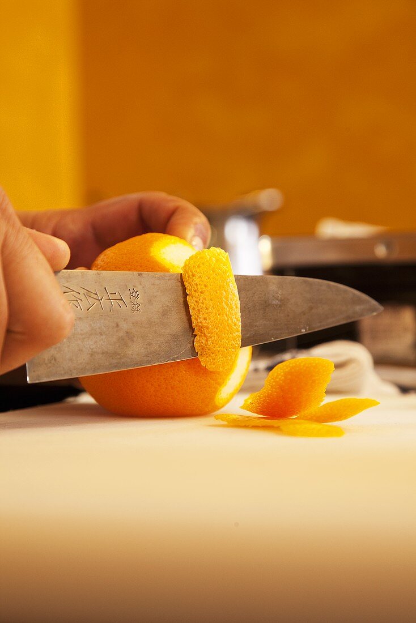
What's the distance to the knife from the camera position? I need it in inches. 16.2 inches
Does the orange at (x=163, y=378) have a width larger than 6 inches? no
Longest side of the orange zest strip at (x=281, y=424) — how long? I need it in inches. 2.1 inches
